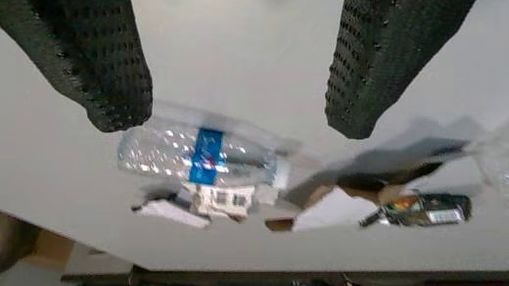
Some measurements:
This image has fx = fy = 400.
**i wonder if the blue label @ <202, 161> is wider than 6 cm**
no

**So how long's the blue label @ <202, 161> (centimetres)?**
4.9 cm

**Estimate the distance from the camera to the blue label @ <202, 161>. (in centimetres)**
34.1 cm

